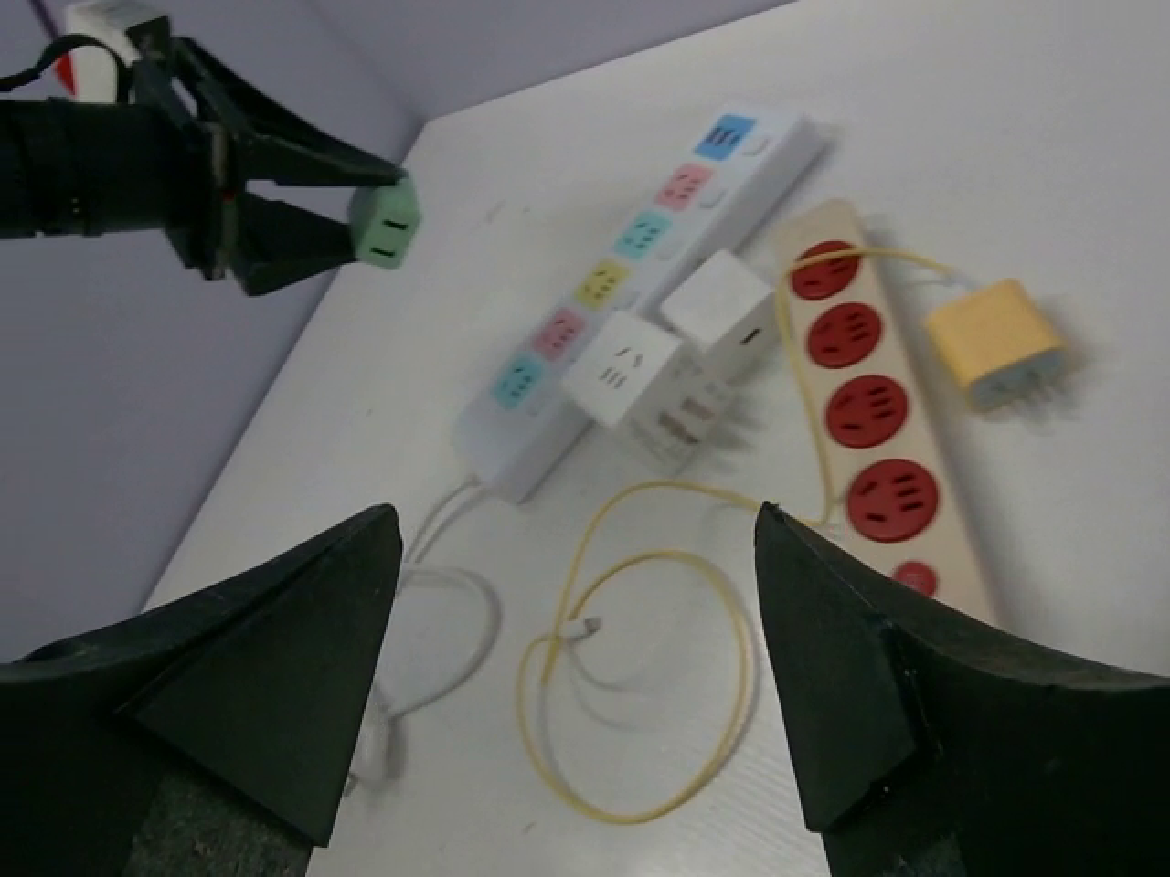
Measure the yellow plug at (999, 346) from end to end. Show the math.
True size ≈ 4.8 cm
Endpoints: (973, 293), (1024, 394)
Apparent size = √((1024 - 973)² + (394 - 293)²) = 113 px
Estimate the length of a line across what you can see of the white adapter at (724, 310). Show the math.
True size ≈ 6.2 cm
Endpoints: (689, 275), (762, 349)
Apparent size = √((762 - 689)² + (349 - 275)²) = 104 px
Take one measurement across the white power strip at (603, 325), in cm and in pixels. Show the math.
True size ≈ 29.5 cm
Endpoints: (477, 475), (786, 112)
Apparent size = √((786 - 477)² + (475 - 112)²) = 477 px
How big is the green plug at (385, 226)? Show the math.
True size ≈ 4.2 cm
Endpoints: (376, 188), (396, 266)
Apparent size = √((396 - 376)² + (266 - 188)²) = 81 px
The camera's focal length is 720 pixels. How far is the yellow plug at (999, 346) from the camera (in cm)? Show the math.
Depth = focal length · true size / apparent size = 720 · 4.8 / 113 = 30.6 cm
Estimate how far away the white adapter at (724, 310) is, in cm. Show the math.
Depth = focal length · true size / apparent size = 720 · 6.2 / 104 = 42.9 cm
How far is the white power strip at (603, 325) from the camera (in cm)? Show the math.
Depth = focal length · true size / apparent size = 720 · 29.5 / 477 = 44.5 cm
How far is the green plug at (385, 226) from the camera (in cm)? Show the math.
Depth = focal length · true size / apparent size = 720 · 4.2 / 81 = 37.3 cm
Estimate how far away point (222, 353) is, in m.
0.754
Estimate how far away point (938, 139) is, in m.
0.400
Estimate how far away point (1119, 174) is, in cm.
32.8
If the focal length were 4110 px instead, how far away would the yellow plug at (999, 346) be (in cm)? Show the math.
Depth = focal length · true size / apparent size = 4110 · 4.8 / 113 = 174.6 cm
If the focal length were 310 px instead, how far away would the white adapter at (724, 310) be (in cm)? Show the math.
Depth = focal length · true size / apparent size = 310 · 6.2 / 104 = 18.5 cm
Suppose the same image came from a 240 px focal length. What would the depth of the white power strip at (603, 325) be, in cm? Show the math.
Depth = focal length · true size / apparent size = 240 · 29.5 / 477 = 14.8 cm
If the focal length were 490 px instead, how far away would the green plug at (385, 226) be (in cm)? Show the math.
Depth = focal length · true size / apparent size = 490 · 4.2 / 81 = 25.4 cm
